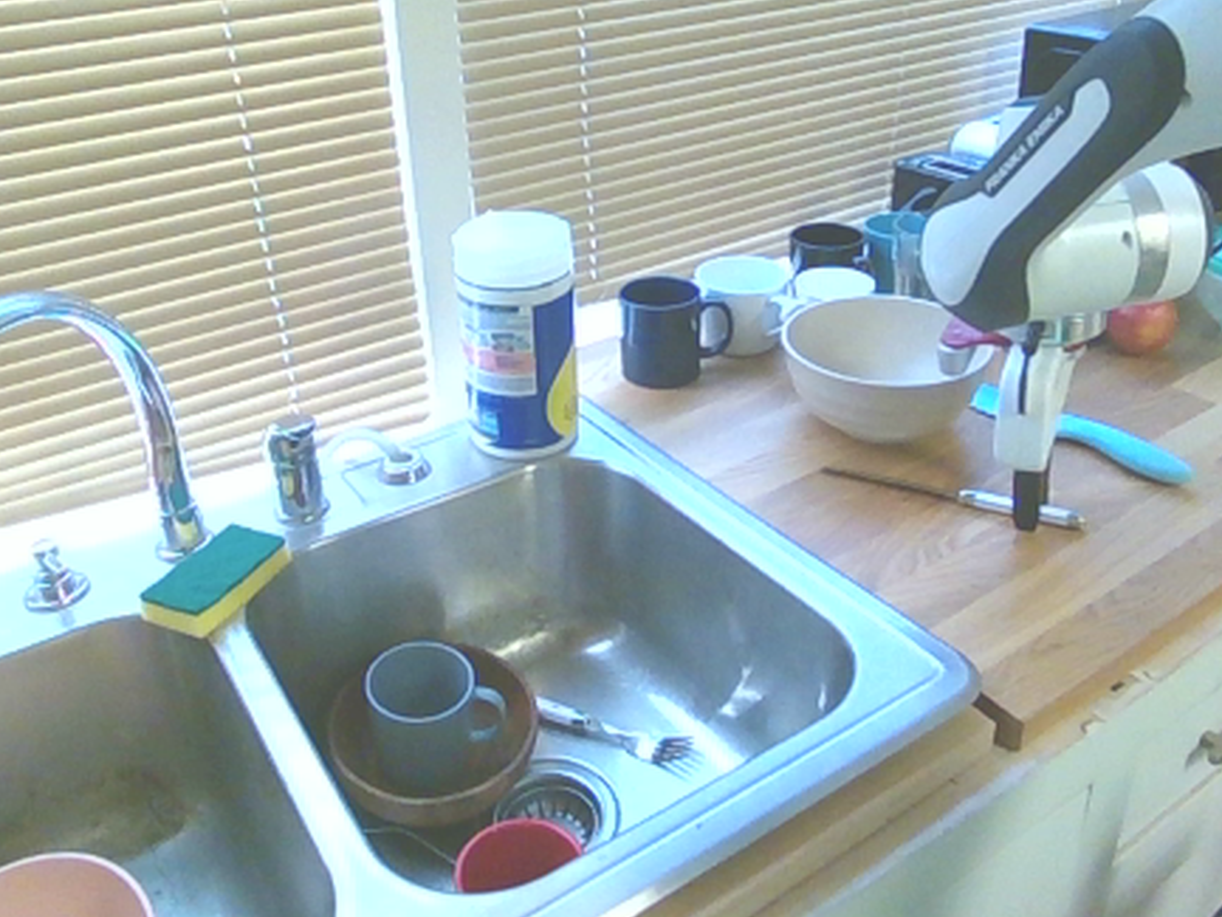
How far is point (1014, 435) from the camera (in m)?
0.794
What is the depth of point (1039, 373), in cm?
78.5
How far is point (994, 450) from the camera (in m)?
0.805
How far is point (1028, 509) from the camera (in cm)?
87.9
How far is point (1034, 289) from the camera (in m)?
0.690
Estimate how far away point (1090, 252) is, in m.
0.688
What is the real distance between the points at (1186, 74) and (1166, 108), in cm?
1.8
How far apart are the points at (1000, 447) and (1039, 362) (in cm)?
6.7
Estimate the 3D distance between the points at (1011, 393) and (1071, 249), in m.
0.141
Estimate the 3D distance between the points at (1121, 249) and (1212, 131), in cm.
15.1
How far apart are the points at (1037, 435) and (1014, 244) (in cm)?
19.5
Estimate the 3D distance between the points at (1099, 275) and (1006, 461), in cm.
17.2
